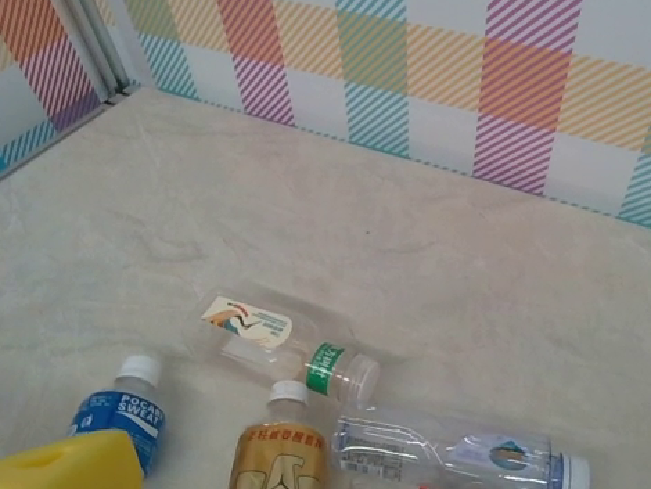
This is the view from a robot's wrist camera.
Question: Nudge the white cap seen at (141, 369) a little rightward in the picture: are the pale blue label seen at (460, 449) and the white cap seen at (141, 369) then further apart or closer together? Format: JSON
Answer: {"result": "closer together"}

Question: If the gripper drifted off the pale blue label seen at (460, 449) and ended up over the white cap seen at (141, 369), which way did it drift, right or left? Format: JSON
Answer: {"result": "left"}

